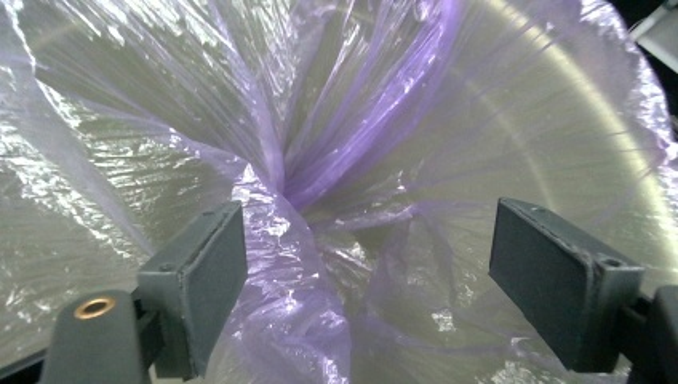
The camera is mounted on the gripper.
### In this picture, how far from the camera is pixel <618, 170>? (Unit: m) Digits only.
0.105

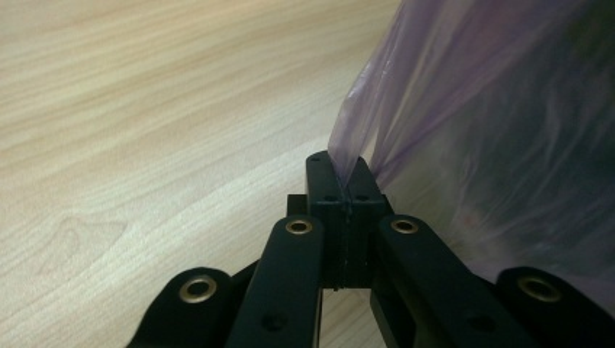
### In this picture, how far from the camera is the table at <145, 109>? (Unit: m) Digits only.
0.172

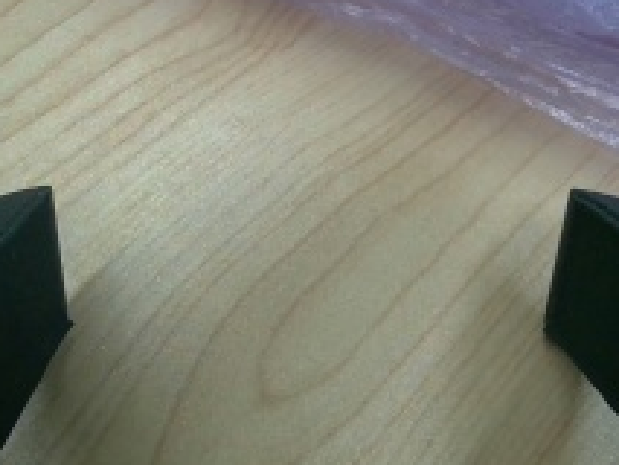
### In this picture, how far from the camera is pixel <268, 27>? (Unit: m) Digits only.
0.129

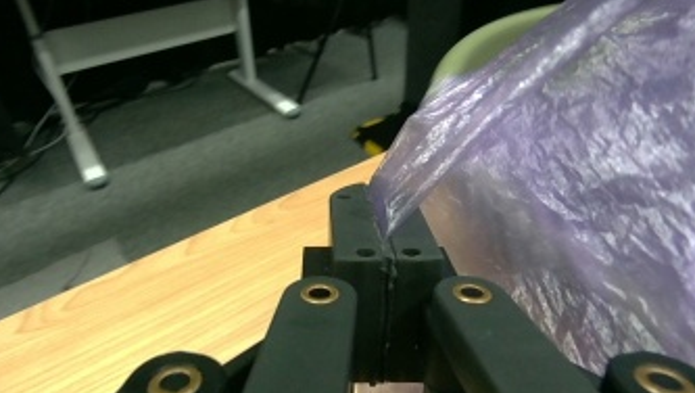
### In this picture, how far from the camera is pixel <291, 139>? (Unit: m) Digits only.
1.715

